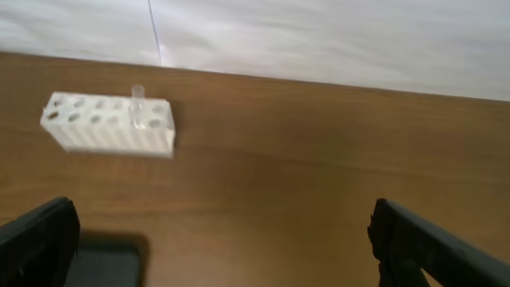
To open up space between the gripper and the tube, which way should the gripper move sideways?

Right.

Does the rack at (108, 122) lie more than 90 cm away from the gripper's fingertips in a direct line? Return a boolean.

False

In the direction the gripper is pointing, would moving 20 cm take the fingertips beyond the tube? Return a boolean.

False

